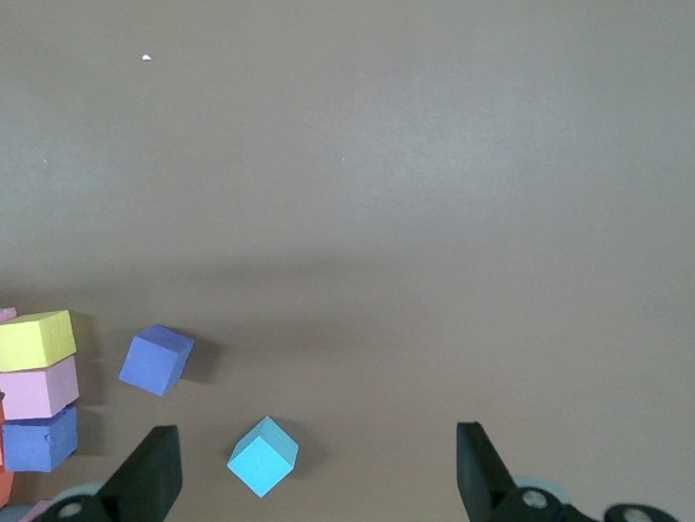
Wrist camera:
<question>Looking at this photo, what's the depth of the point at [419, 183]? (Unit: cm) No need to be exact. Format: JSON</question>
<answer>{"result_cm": 59}</answer>
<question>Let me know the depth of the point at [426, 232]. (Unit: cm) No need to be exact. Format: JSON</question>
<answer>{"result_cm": 60}</answer>
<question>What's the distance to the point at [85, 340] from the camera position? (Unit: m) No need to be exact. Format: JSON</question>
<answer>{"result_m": 0.63}</answer>
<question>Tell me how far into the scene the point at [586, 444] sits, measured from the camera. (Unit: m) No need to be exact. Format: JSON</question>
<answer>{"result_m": 0.63}</answer>
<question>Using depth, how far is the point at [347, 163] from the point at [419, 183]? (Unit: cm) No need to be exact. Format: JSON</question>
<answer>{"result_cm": 9}</answer>
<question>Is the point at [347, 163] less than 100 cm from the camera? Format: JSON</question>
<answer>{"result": true}</answer>
